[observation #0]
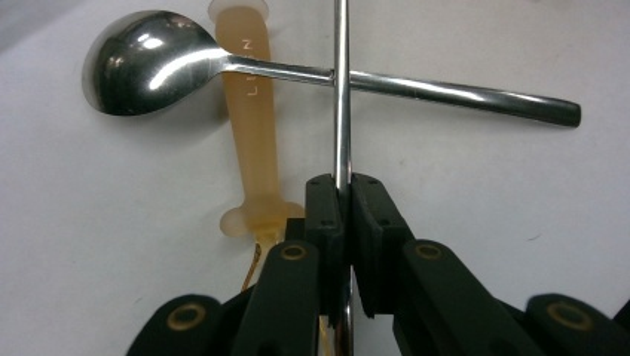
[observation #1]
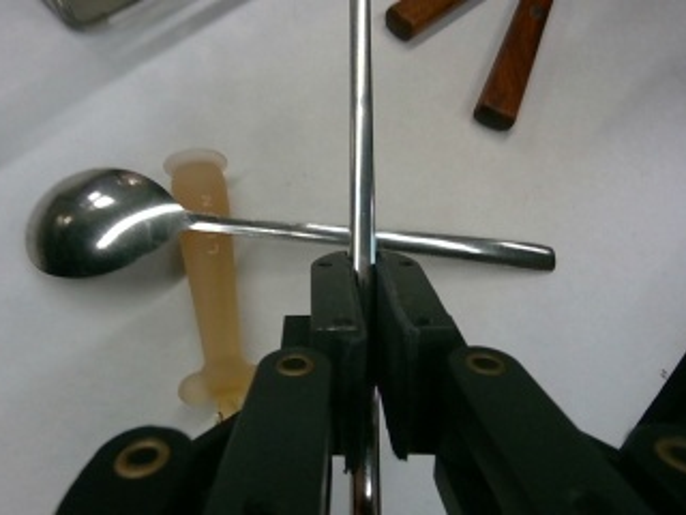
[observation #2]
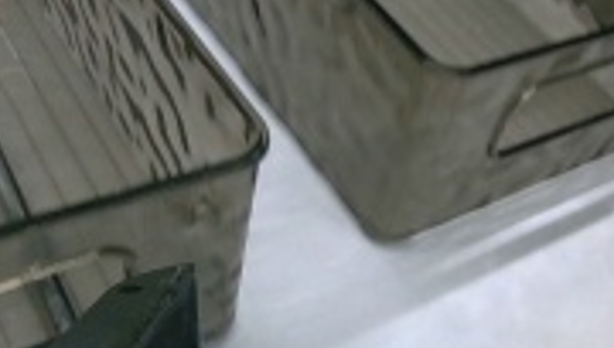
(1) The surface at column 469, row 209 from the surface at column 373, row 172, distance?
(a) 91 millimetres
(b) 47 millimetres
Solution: (b)
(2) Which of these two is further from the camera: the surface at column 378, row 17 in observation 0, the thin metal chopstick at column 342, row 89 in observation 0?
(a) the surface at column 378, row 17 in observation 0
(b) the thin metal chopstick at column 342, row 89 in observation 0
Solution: (a)
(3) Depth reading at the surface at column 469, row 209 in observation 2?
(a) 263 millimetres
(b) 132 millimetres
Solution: (a)
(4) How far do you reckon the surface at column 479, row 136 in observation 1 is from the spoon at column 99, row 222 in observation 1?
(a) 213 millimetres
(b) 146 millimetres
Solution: (b)
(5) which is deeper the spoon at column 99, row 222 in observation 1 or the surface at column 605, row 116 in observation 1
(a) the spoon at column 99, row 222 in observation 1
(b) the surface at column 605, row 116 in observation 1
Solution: (b)
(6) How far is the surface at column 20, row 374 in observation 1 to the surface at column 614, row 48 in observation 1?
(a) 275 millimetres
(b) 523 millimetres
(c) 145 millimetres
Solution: (a)
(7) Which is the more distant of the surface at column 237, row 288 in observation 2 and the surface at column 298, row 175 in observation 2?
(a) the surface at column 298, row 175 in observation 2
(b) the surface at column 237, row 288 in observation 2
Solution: (a)
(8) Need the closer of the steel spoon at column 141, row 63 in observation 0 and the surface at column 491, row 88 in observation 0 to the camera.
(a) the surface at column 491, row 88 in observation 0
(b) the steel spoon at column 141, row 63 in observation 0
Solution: (b)
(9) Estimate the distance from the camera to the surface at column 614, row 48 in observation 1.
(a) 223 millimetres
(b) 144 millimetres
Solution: (a)
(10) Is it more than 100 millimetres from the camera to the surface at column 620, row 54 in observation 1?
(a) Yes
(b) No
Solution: (a)
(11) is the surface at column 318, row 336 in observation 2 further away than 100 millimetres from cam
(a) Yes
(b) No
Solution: (a)
